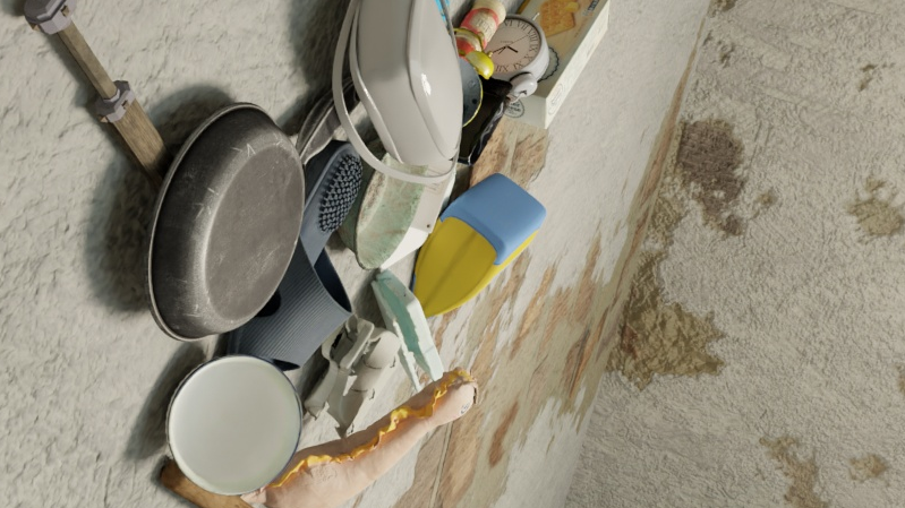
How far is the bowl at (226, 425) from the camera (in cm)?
90.1
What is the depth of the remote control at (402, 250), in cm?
124.4
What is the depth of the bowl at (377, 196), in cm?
109.1
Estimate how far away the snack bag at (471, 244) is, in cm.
137.8
